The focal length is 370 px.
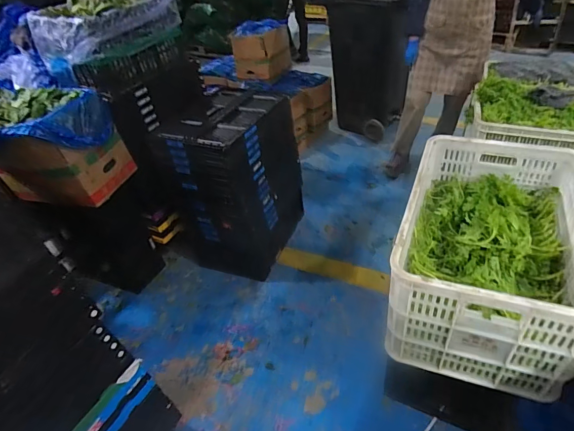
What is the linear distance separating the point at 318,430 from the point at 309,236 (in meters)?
1.047

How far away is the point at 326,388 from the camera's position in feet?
4.771

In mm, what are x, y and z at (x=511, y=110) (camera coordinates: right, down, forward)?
(887, -411, 1411)

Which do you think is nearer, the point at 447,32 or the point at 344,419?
the point at 344,419

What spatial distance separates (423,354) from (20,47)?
192.1 cm

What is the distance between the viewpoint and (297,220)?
7.146 ft

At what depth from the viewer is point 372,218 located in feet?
7.478

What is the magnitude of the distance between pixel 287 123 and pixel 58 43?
0.926 m

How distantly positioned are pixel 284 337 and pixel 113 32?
1.402m

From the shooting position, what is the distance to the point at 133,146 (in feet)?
5.694

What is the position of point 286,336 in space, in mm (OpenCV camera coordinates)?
(3, 547, 1658)

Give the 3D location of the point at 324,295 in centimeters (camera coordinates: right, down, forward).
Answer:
(19.0, 39.5, 180.7)

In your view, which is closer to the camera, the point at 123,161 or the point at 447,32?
the point at 123,161

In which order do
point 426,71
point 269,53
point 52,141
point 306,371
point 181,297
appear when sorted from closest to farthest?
point 52,141, point 306,371, point 181,297, point 426,71, point 269,53

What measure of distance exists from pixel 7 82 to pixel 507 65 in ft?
7.401

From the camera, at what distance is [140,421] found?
1.155 metres

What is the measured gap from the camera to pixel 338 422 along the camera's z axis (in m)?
1.336

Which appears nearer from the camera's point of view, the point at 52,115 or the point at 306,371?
the point at 52,115

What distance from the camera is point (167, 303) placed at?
1.884 metres

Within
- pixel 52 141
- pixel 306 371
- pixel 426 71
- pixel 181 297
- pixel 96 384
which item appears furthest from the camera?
pixel 426 71

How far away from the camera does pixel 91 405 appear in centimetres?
97.8

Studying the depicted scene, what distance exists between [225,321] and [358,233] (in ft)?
3.003

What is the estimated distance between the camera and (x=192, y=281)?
1.981 m
